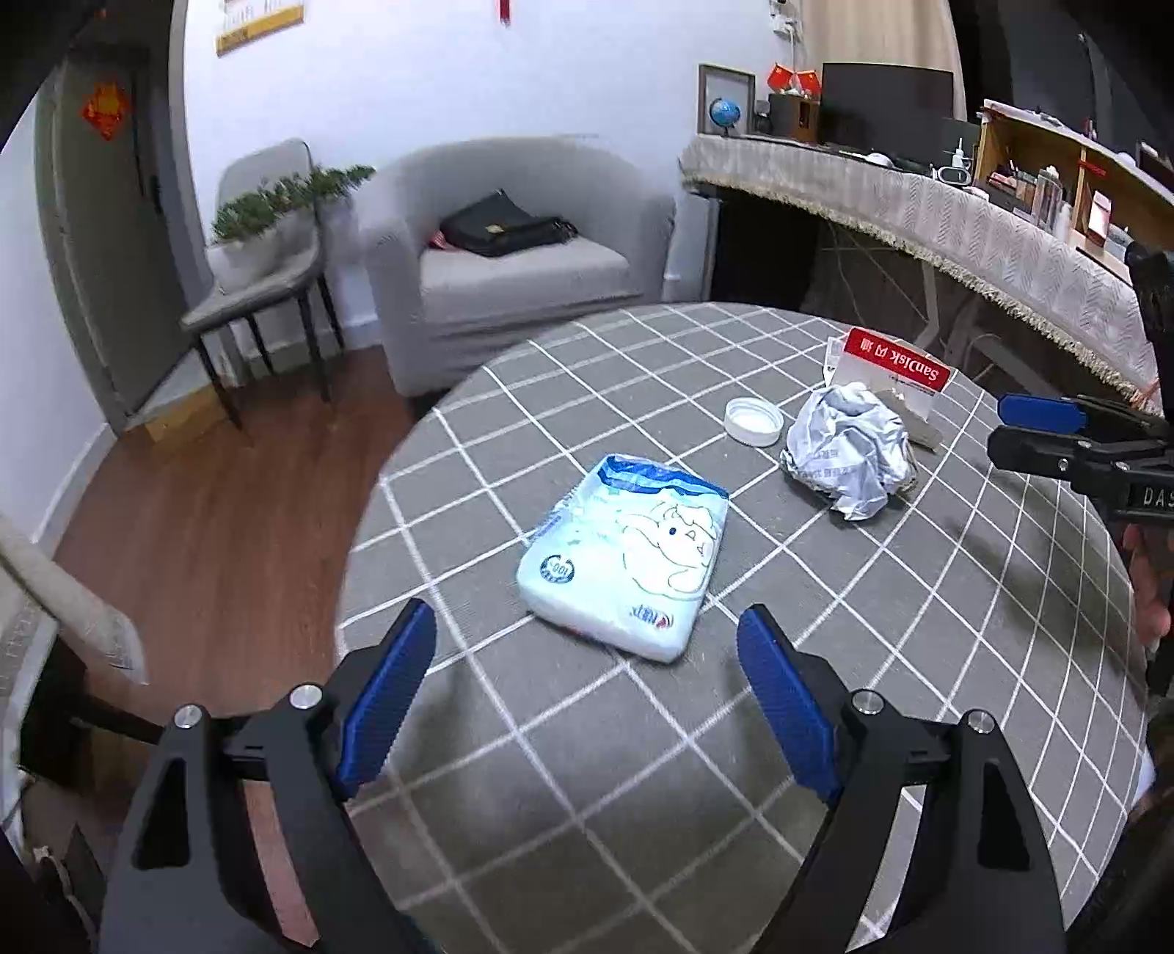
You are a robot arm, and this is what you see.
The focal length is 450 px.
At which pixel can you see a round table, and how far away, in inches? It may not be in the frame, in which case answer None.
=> <917, 662>, 4.9 inches
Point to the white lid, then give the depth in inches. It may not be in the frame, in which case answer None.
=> <754, 421>, 8.4 inches
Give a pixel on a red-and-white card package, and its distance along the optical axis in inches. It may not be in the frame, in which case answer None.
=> <892, 371>, 8.8 inches
